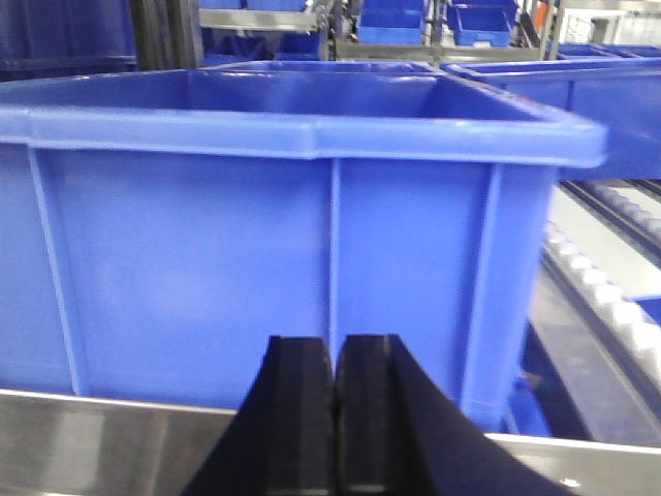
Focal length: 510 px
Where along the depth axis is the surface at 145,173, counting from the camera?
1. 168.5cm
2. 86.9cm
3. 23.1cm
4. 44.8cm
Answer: 3. 23.1cm
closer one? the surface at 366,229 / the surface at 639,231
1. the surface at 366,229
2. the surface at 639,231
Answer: 1. the surface at 366,229
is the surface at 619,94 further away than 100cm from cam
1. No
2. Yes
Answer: 1. No
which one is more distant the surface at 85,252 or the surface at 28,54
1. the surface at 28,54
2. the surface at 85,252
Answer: 1. the surface at 28,54
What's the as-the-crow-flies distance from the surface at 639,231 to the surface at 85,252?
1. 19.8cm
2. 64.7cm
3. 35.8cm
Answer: 2. 64.7cm
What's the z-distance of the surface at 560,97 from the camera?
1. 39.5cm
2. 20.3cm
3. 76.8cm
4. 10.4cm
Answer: 3. 76.8cm
